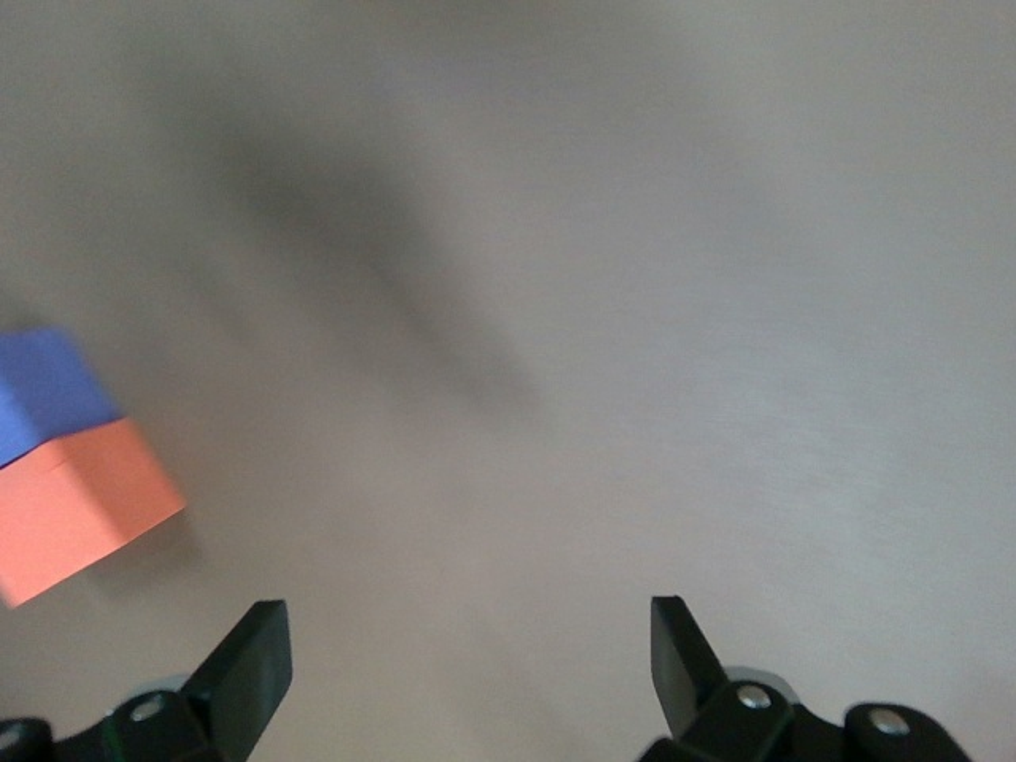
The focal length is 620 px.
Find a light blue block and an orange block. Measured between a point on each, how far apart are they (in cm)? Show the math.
Light blue block: pixel (54, 397), depth ≈ 31.3 cm
Orange block: pixel (92, 488), depth ≈ 30.5 cm
Offset in the image plane ≈ 5.2 cm
Depth offset = 31.3 − 30.5 = 0.8 cm
Straight-line distance = √(offset in the image plane² + depth offset²) = √(5.2² + 0.8²) = 5.3 cm
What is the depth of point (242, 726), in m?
0.122
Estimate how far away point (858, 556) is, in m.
0.323
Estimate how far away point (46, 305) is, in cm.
33.0
